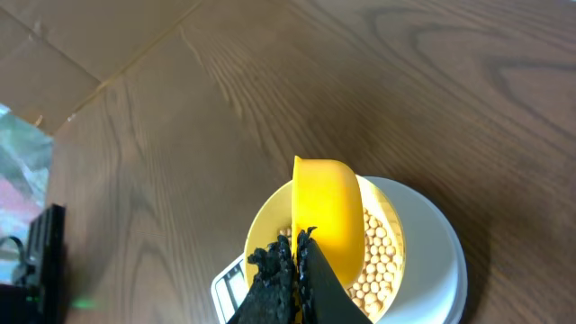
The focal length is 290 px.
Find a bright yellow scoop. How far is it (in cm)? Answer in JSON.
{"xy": [327, 198], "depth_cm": 12.0}
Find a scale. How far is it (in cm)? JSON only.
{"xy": [430, 297], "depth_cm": 19.6}
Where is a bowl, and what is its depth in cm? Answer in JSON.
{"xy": [273, 220], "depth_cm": 24.8}
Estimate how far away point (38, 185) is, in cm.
89.9
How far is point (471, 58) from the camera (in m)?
0.320
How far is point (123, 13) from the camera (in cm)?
72.6
